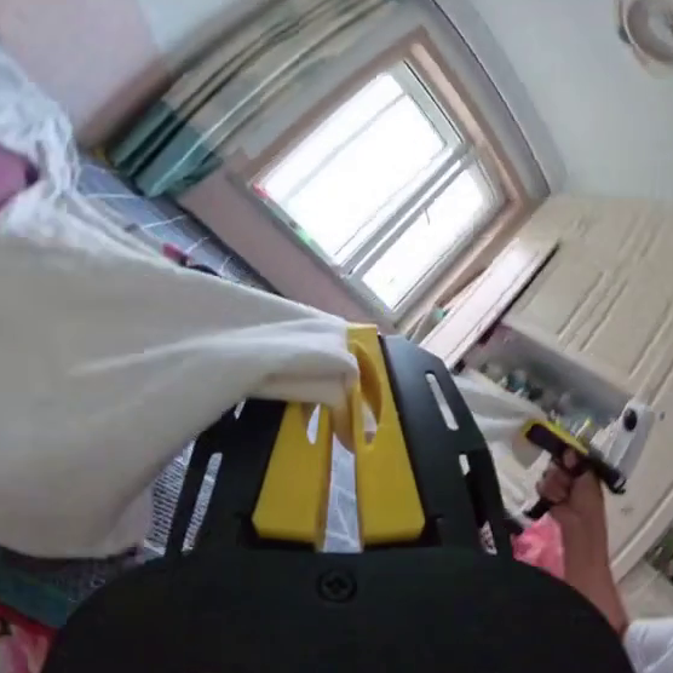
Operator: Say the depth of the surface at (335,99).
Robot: ~201 centimeters
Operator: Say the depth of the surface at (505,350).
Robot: ~230 centimeters
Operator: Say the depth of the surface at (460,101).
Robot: ~214 centimeters
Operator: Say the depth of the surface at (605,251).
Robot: ~192 centimeters
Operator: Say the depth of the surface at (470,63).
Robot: ~200 centimeters
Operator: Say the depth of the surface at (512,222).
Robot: ~272 centimeters
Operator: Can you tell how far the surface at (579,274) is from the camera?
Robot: ~201 centimeters
